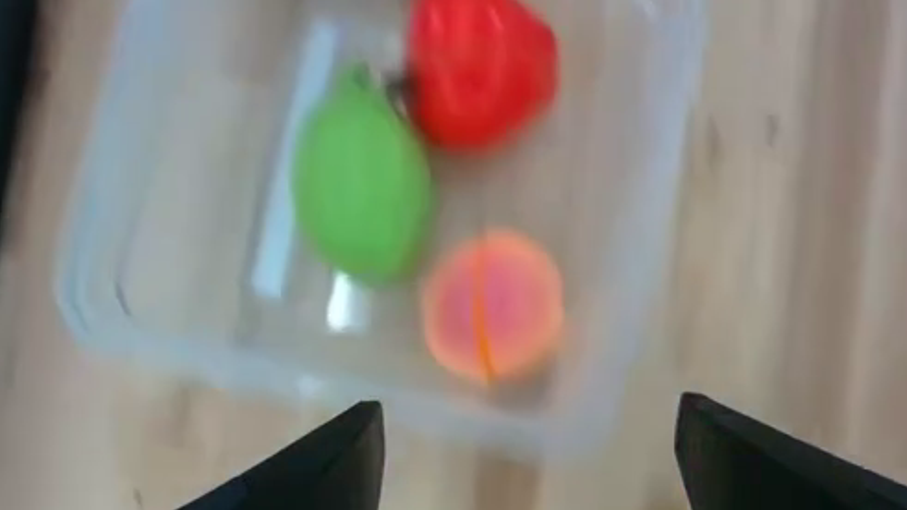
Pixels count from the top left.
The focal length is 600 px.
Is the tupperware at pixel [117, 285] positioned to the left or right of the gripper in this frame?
Left.
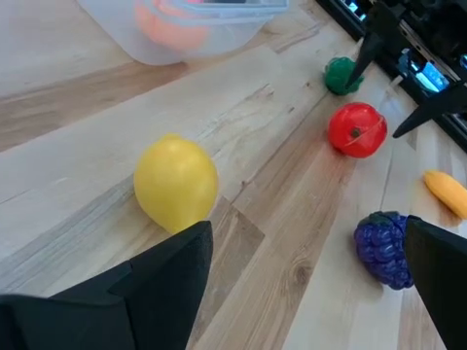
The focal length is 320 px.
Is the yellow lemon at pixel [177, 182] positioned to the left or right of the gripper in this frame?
Left.
